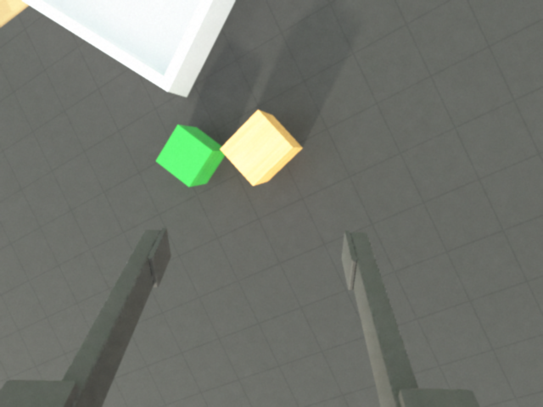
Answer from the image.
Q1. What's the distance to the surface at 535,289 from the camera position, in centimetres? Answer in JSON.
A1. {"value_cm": 22.8}

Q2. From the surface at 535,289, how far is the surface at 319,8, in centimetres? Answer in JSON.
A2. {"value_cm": 21.0}

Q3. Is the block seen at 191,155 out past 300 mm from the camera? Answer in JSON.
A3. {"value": false}

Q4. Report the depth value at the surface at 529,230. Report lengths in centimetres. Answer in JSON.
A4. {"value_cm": 22.5}

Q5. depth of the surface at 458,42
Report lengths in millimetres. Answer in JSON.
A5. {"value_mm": 221}

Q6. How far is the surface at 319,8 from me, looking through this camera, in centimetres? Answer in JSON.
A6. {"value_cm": 23.7}

